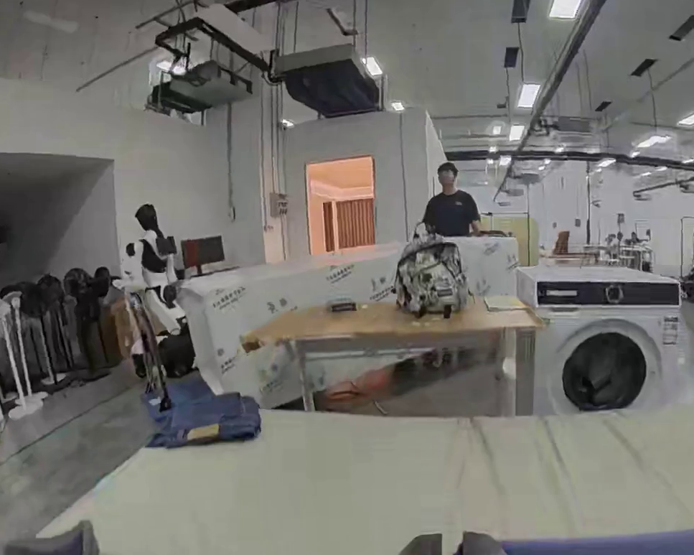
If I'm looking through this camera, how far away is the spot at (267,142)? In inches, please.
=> Estimated at 246.7 in.
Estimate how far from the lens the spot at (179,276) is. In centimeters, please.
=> Maybe 514.1 cm.
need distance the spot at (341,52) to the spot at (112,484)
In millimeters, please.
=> About 5273 mm apart.
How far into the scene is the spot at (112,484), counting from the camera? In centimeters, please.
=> Its depth is about 70.1 cm.
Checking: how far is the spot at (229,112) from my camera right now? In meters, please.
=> About 6.144 m.
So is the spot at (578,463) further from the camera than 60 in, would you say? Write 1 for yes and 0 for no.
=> 0
